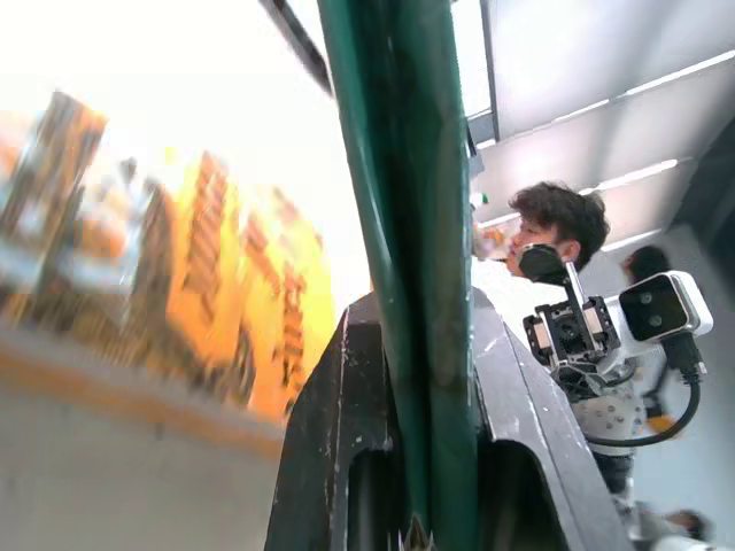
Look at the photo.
The depth of the spot at pixel (612, 336) is 318 millimeters.
Of the spot at pixel (481, 512) and the spot at pixel (608, 366), the camera is closer to the spot at pixel (481, 512).
In this image, the depth of the spot at pixel (427, 519) is roughly 63 millimeters.
Of the spot at pixel (420, 396) and the spot at pixel (647, 288), the lower depth value goes to the spot at pixel (420, 396).
The spot at pixel (481, 512) and the spot at pixel (487, 412) sit about 14 millimeters from each other.
The photo places the spot at pixel (487, 412) at a depth of 60 millimeters.
